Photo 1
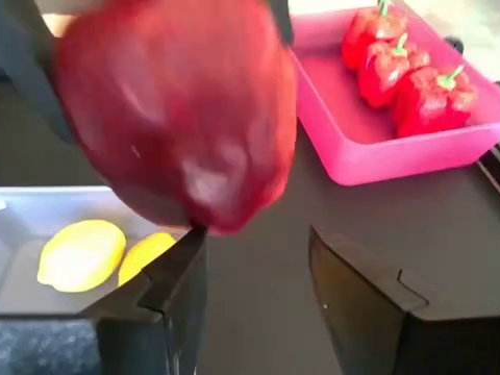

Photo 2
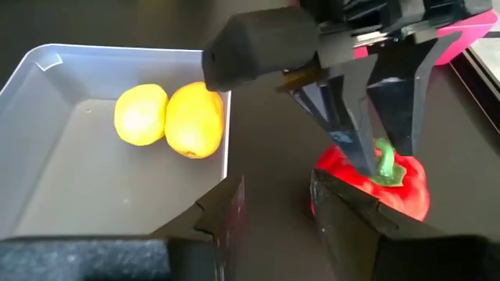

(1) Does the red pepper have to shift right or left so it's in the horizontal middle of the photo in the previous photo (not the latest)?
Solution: left
